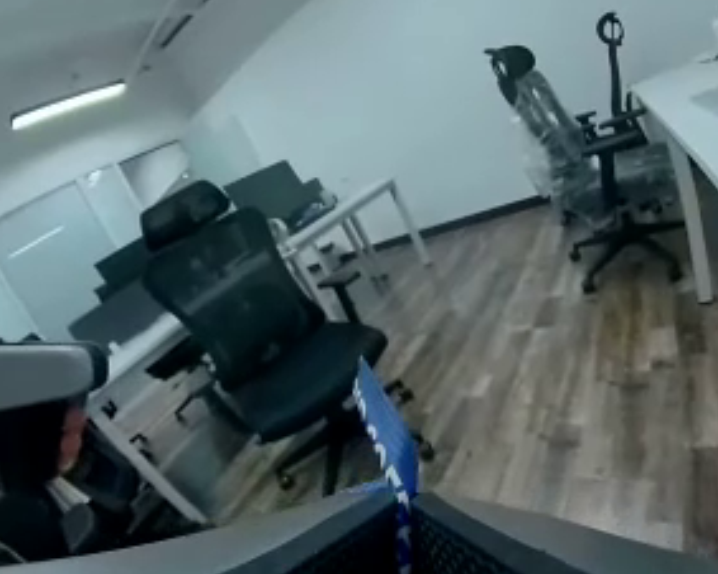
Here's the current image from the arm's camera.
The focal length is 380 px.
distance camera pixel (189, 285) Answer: 1365 mm
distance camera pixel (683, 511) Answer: 602 mm
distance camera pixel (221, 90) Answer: 4056 mm
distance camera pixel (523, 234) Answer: 2556 mm
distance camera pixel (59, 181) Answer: 3418 mm
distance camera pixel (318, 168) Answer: 3897 mm
